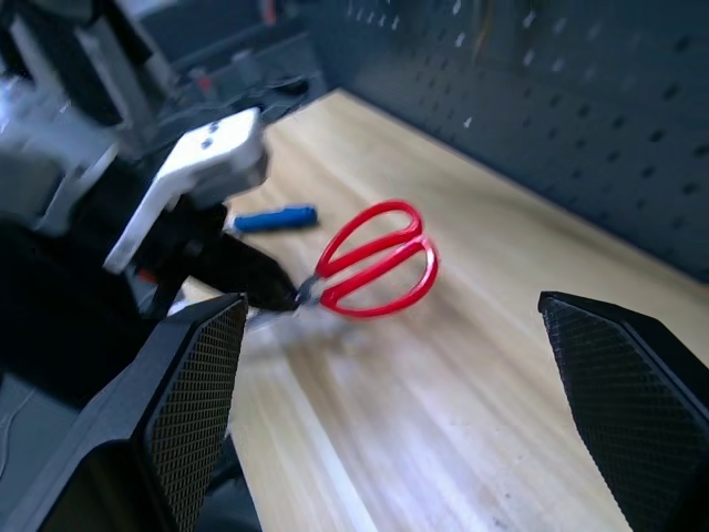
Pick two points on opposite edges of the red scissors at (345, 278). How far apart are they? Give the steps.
Real size ≈ 10.6 cm
Edge pixels: (299, 302), (428, 237)
Size in pixels = √((428 - 299)² + (302 - 237)²) = 144 px
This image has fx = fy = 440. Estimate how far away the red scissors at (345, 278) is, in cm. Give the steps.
Depth = focal length · real size / size in pixels = 440 · 10.6 / 144 = 32.4 cm
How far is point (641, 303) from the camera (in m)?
0.264
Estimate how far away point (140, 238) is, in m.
0.210
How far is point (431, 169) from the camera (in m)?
0.433
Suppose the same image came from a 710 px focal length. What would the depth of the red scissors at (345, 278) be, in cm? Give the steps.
Depth = focal length · real size / size in pixels = 710 · 10.6 / 144 = 52.3 cm
